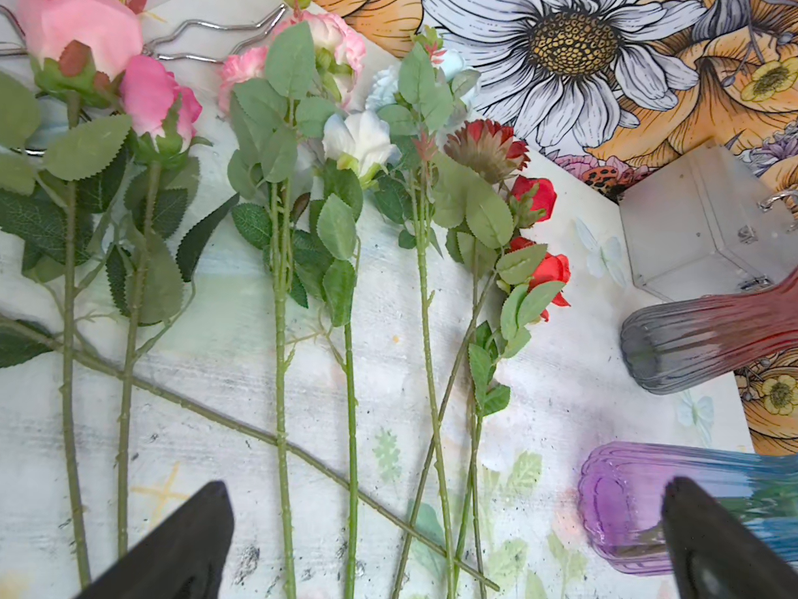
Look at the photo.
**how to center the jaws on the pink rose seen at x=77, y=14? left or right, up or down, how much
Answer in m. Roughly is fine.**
Left: 0.22 m, up: 0.09 m

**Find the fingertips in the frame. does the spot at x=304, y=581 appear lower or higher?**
Lower

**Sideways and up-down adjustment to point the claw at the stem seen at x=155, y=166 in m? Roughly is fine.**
Left: 0.19 m, up: 0.01 m

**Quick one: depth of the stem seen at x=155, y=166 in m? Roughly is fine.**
0.28 m

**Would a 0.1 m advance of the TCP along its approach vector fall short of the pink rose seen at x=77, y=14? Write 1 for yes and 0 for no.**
1

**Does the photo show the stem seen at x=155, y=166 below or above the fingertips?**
Above

